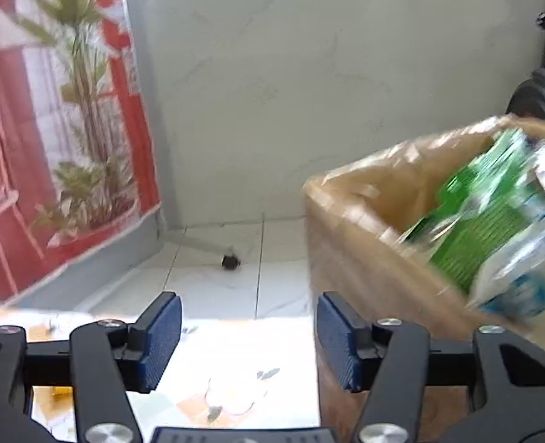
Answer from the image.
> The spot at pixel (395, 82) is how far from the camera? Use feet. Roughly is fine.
5 feet
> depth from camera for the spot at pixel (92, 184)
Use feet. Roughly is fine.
4 feet
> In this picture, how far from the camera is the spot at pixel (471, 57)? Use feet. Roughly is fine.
5 feet
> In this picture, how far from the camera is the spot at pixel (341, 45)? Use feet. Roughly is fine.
5 feet
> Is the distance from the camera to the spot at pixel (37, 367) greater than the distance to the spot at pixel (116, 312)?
no
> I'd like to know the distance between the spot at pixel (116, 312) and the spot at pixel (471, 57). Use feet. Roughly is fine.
5 feet
